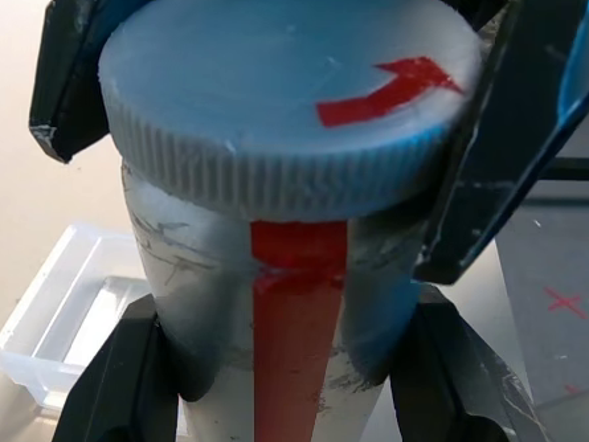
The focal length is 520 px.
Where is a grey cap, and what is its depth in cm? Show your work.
Location: (274, 91)
Edge pixels: (103, 92), (467, 92)
Apparent size = 467 - 103 = 364 px
True size ≈ 4.6 cm
Depth = focal length · true size / apparent size = 520 · 4.6 / 364 = 6.6 cm
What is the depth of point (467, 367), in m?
0.086
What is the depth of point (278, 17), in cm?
7.5
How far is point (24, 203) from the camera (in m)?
0.349
